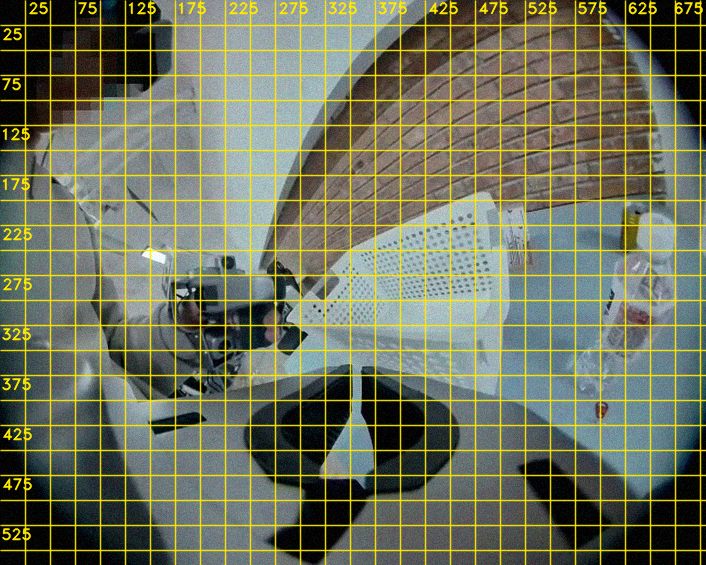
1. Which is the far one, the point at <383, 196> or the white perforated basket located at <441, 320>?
The point at <383, 196>.
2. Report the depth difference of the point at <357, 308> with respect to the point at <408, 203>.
-23.5 cm.
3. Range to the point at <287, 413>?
5.5 cm.
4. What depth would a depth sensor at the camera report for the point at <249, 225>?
191.0 cm.
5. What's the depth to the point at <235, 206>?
175.9 cm.
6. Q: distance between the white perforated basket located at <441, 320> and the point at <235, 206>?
244.3 cm.
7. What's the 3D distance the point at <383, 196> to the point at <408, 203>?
13.0 cm.
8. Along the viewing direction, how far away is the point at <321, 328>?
22.0 cm.
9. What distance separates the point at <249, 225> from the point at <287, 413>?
240.8 cm.
